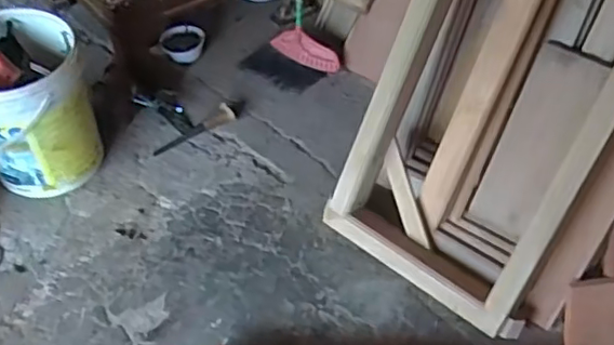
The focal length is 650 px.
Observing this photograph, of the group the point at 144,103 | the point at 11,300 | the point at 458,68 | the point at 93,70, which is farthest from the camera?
the point at 93,70

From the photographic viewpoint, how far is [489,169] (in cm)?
150.3

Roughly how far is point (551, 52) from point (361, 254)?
0.633 meters

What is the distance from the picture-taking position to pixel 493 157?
58.96 inches

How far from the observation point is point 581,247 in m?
1.329

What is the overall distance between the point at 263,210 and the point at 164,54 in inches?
25.80

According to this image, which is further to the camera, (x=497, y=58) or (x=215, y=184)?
(x=215, y=184)

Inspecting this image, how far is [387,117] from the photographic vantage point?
4.808 feet

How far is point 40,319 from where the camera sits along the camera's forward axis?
1479mm

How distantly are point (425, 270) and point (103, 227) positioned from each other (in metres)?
0.802

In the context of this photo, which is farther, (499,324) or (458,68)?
(458,68)

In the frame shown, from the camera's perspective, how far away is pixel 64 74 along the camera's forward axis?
149.2 centimetres

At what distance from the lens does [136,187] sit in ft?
5.655

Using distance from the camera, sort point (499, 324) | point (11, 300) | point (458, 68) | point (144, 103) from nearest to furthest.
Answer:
1. point (499, 324)
2. point (11, 300)
3. point (458, 68)
4. point (144, 103)

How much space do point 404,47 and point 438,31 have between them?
102mm

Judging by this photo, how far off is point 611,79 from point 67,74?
44.95 inches

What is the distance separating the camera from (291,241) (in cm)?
160.4

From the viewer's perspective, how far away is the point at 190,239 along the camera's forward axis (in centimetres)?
162.4

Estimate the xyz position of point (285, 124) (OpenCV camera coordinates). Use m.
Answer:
(-0.058, -0.134, 1.861)

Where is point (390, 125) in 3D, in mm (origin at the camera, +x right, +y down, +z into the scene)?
(193, -106, 1489)

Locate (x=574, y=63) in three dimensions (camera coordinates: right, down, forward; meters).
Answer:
(0.562, -0.229, 1.341)

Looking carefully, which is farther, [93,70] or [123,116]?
[93,70]

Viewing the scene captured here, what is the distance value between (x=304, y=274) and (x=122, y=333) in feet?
1.388
